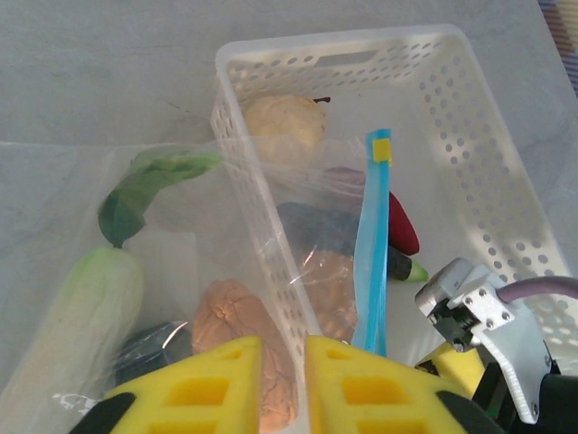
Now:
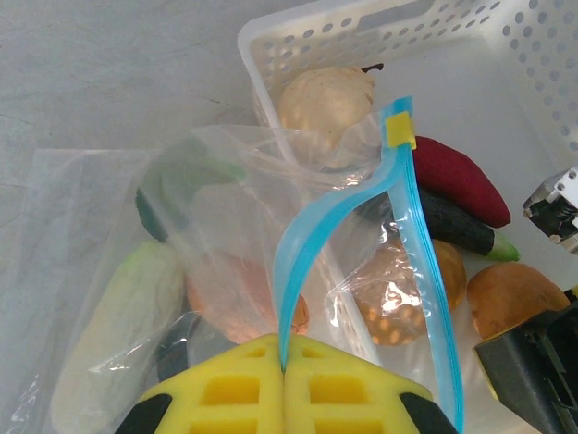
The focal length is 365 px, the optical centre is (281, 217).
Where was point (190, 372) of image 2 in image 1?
on the gripper
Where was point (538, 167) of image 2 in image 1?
[437, 201]
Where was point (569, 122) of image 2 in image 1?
[463, 167]
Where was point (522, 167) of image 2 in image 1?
[426, 199]
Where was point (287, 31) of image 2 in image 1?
[259, 58]
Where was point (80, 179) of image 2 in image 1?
[21, 164]
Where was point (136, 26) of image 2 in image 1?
[95, 13]
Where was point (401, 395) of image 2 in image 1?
on the gripper
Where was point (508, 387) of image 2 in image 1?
moved
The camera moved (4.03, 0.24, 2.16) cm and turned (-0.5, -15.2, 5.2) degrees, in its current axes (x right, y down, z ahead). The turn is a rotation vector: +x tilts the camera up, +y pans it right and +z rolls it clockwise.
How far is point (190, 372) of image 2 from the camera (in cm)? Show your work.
Match in image 1: it moves with the camera, so can't triangulate
Estimated depth: about 7.1 cm
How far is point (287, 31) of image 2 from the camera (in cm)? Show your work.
Match in image 1: (259, 58)
Lens distortion: small
Without the rotation = (259, 58) rotated by (0.5, 15.2, -5.2) degrees = (342, 50)
Parallax in x = 342 - 287 = 55 px
Pixels from centre = 342 - 281 = 61 px
Depth = (focal length * move right - pixels from centre * move ahead) / parallax = (365 * 4.03 - 61 * 2.16) / 55 = (1470.95 - 131.76) / 55 = 1339.19 / 55 = 24.3 cm
